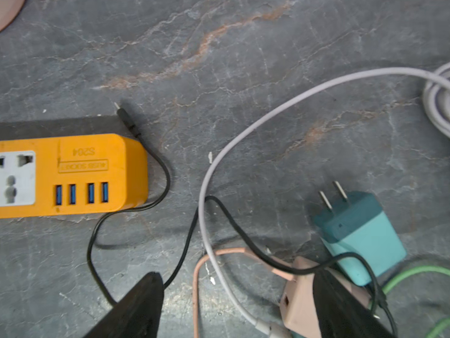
(1) The orange power strip seen at [46, 175]: nearer than 20 cm to the end effector's fingertips?
Solution: Yes.
(2) Measured only along the gripper's pointing direction, how far away from the fingertips is the teal plug seen at [360, 233] (cm)? Leave out the unit.
Solution: 3.8
(3) You're looking through the wrist camera. How would you move to aim straight at the pink adapter seen at [299, 302] (cm)? Leave out the unit. Use signs: + is right and up.
Solution: (4.2, -4.9)
(4) The gripper needs to line up with the teal plug seen at [360, 233]; what side-to-side move does that take (cm)? Leave out the unit. Positive means right.
Solution: 8.2
(5) How far away does the pink adapter seen at [299, 302] sit from the point where this was shot (cm)? Leave out the unit.
Solution: 13.5
